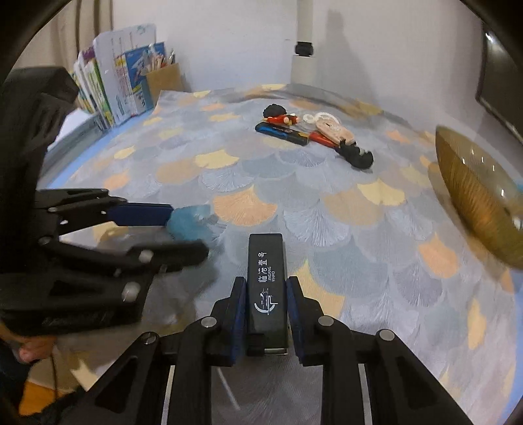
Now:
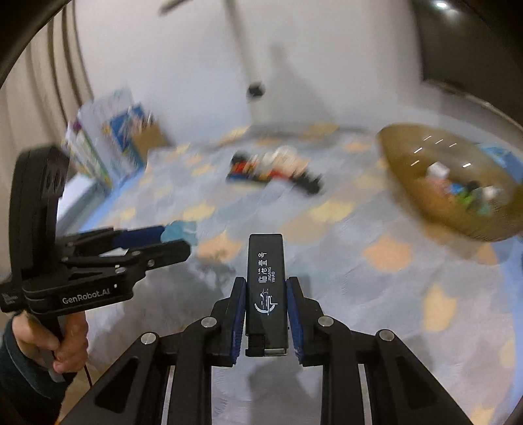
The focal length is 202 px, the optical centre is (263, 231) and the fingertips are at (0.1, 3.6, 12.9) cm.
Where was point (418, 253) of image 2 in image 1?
[462, 263]
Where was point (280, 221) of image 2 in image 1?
[323, 190]
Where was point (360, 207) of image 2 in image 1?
[410, 198]
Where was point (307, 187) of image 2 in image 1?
[352, 160]
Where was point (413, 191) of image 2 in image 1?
[463, 198]
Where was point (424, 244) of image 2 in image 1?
[466, 254]
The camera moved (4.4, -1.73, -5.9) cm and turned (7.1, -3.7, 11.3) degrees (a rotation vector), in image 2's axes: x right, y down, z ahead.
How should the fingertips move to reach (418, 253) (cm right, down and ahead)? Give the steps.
Same point in image 1: (462, 263)
Lens distortion: too large to triangulate
Depth by eye ≈ 16.6 cm
Right of the camera ≈ 16.4 cm
Down from the camera ≈ 2.4 cm
Offset = (right, down, depth) − fingertips = (16.4, 2.4, 16.6) − (0.1, 3.6, 12.9) = (16.3, -1.2, 3.7) cm
Between the fingers? no
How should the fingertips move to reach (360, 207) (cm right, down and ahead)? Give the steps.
Same point in image 1: (410, 198)
Lens distortion: too large to triangulate
Depth by eye ≈ 23.3 cm
Right of the camera ≈ 12.2 cm
Down from the camera ≈ -3.0 cm
Offset = (right, down, depth) − fingertips = (12.2, -3.0, 23.3) − (0.1, 3.6, 12.9) = (12.1, -6.6, 10.4) cm
Between the fingers? no
